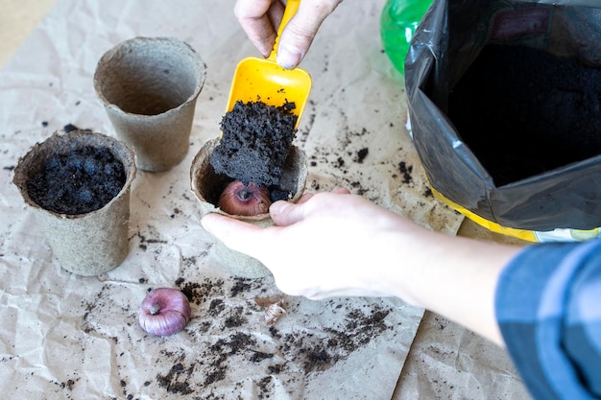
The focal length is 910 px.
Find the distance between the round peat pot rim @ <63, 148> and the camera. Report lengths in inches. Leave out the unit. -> 23.9
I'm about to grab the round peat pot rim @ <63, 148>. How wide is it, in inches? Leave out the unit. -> 3.1
